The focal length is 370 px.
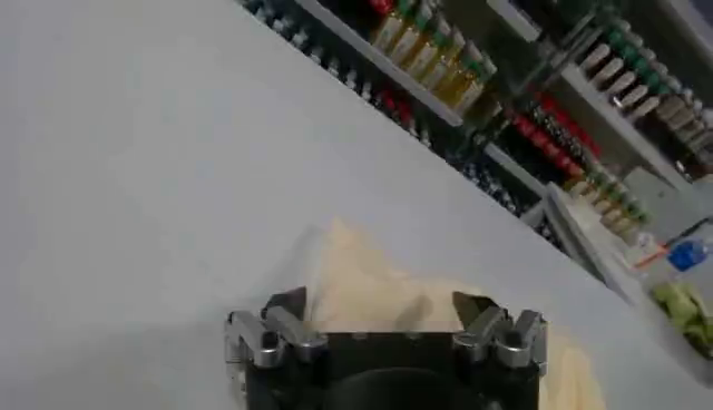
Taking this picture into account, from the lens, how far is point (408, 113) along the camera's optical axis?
1.36 m

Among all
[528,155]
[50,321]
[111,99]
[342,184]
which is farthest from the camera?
[528,155]

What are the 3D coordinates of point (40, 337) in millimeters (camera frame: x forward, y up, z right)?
(135, -47, -117)

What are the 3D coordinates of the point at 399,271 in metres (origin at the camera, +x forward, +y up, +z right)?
(0.307, -0.051, 0.035)

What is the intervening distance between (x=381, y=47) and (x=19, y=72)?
113.7 centimetres

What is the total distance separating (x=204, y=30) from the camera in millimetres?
378

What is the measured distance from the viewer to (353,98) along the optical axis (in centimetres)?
52.7

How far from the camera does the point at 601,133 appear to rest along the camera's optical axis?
1.68 metres

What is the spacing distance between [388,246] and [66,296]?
228 millimetres

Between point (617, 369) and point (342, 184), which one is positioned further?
point (617, 369)

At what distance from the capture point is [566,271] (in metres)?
0.63

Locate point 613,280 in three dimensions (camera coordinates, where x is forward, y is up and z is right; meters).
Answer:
(0.878, -0.169, 0.616)

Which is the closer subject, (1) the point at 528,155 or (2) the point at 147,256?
(2) the point at 147,256

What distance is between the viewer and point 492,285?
0.41 metres

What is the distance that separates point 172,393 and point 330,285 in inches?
4.51

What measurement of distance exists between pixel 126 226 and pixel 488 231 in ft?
1.48

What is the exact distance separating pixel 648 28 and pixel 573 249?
0.99m

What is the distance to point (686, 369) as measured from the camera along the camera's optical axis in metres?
0.73

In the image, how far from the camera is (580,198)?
1.20 m

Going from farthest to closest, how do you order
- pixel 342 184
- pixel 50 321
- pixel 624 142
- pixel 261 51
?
1. pixel 624 142
2. pixel 261 51
3. pixel 342 184
4. pixel 50 321

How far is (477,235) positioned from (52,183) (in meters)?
0.43

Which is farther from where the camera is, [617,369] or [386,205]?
[617,369]

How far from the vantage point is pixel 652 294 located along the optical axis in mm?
1021
